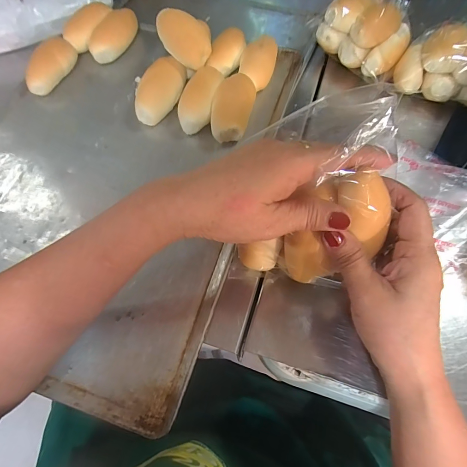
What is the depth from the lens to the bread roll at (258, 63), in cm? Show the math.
Opposite edges: (271, 37), (256, 91)
Actual span across the line of sight ≈ 6.9 cm
Span in the image = √((271 - 256)² + (91 - 37)²) = 56 px
Focal length ≈ 320 px
Distance = focal length × actual span / span in the image = 320 × 6.9 / 56 = 39.4 cm
